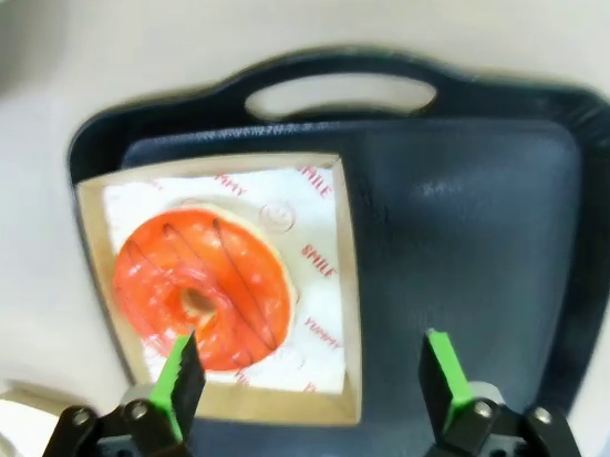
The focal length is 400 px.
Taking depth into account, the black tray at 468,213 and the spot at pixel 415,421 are 0.147 metres apart.
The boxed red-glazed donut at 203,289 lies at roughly 0.183 metres from the camera.
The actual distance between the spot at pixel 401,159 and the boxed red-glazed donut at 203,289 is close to 0.112 metres.
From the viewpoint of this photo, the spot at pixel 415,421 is 0.243 metres away.
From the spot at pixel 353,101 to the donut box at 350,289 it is 0.093 metres.
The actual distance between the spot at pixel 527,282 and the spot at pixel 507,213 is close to 0.044 metres.
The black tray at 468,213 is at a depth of 0.192 metres.
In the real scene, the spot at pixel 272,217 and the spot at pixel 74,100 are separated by 0.140 metres, point to point.
